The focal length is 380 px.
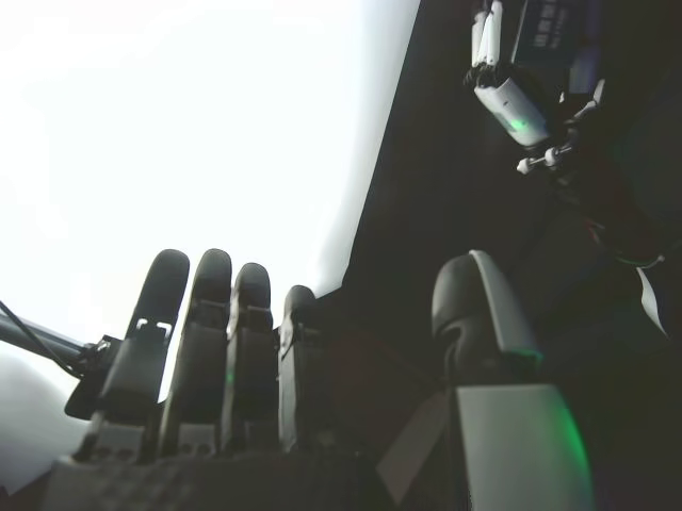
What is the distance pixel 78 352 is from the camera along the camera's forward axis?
0.323 meters
